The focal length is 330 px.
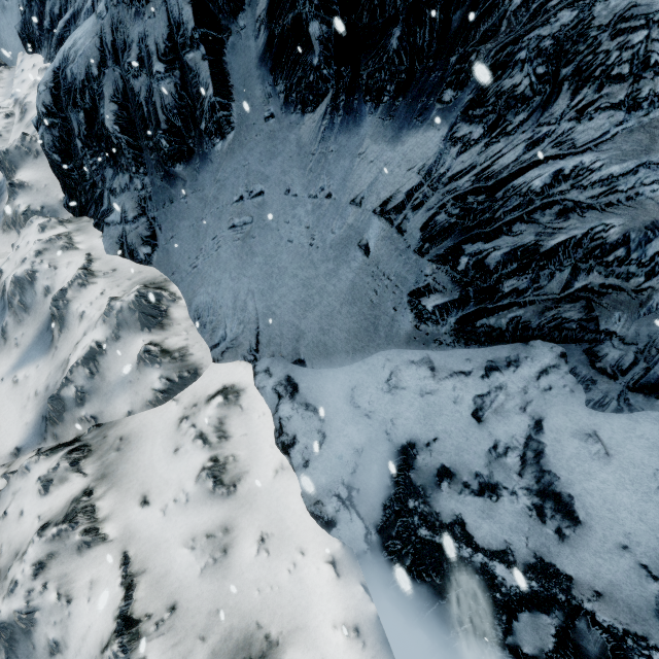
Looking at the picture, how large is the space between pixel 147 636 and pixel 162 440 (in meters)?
1.86

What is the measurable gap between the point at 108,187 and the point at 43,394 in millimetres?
3823

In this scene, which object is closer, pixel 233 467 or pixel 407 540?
pixel 407 540

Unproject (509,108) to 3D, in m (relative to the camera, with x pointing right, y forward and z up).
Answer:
(1.67, 3.07, 2.06)

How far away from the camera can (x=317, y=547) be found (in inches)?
134

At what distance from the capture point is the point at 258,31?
505 centimetres

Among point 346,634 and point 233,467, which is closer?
point 346,634

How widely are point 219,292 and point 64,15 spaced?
1298 centimetres

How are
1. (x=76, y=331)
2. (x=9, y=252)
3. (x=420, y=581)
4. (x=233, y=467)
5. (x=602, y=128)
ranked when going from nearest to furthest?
1. (x=602, y=128)
2. (x=420, y=581)
3. (x=233, y=467)
4. (x=76, y=331)
5. (x=9, y=252)

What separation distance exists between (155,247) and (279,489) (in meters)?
4.36

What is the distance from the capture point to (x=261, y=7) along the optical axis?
502cm

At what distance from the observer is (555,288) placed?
300 centimetres

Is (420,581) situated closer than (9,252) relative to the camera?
Yes

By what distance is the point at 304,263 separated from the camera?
4352 mm

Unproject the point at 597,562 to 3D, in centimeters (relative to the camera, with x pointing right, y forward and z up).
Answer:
(203, 249, -176)

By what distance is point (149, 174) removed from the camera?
18.5ft

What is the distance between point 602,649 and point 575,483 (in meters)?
1.06

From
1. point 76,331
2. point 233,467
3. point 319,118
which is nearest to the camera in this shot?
point 233,467

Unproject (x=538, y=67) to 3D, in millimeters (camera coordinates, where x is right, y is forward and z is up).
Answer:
(1823, 2881, 2291)

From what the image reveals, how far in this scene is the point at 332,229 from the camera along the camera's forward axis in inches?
167

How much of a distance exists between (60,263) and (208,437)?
4.37 meters

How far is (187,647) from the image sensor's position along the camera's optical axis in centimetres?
298

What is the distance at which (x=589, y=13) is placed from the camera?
2643 millimetres
